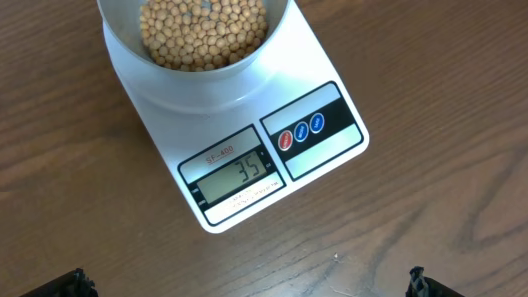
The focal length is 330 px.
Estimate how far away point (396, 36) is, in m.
0.282
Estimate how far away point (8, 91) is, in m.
0.269
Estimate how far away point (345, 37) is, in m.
0.280
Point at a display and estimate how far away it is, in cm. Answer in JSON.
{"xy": [244, 169], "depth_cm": 25.2}
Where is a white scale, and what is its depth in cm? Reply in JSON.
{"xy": [255, 126], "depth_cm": 25.1}
